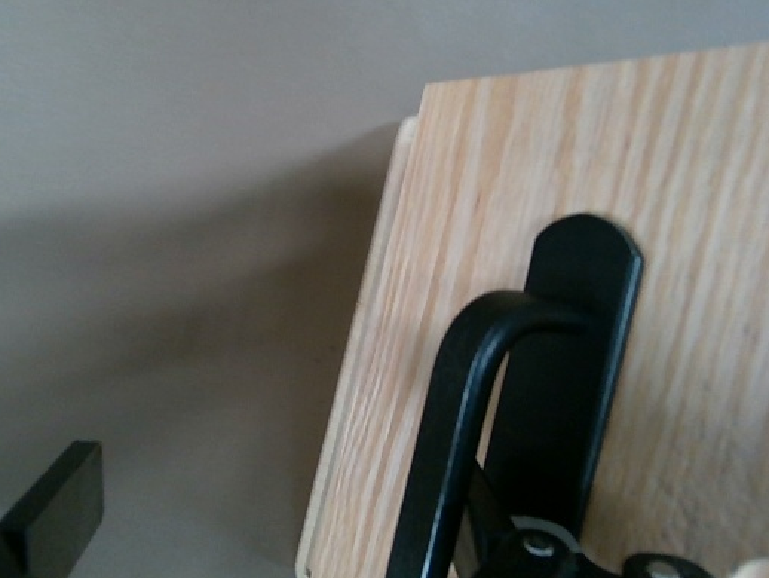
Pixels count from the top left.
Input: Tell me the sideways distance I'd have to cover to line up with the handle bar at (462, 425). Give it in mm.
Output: 47 millimetres right.
